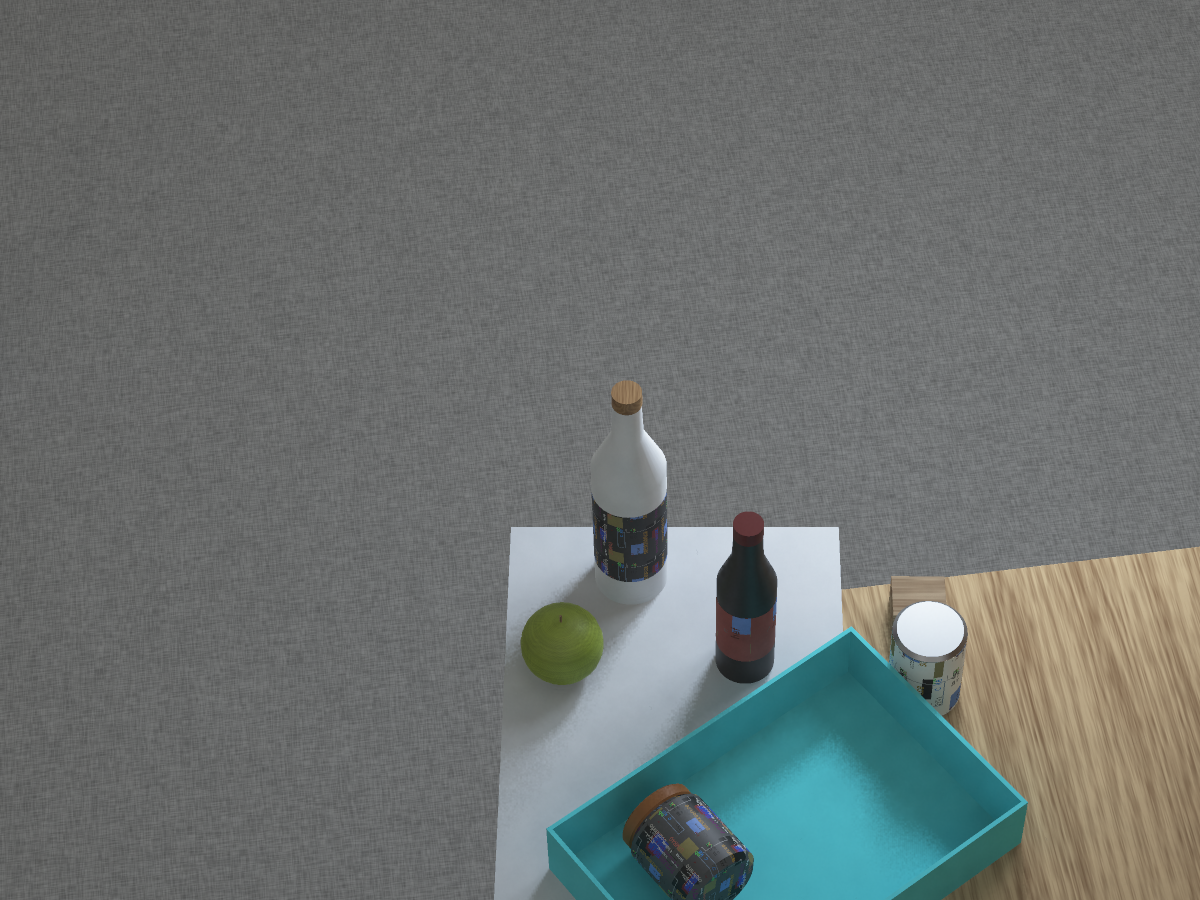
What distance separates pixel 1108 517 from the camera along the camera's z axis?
13.669ft

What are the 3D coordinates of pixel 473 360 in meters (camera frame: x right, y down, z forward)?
(-0.190, -0.134, 4.376)

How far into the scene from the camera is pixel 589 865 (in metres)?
2.832

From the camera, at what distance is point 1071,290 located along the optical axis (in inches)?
174.60

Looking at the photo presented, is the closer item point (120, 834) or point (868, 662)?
point (868, 662)

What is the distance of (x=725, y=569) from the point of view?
112.34 inches

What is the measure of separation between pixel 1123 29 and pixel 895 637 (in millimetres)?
2186

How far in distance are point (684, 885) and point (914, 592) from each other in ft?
1.418

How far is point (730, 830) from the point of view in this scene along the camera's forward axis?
278.2 centimetres

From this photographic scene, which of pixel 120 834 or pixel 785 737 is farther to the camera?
pixel 120 834

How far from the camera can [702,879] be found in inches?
107.49

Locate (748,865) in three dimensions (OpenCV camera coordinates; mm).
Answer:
(141, 394, 2766)

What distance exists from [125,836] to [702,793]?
4.099 ft

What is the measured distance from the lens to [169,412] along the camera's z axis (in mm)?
4327

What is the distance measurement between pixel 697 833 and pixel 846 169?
204.0 cm

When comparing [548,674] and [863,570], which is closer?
[548,674]

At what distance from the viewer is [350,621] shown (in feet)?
13.401
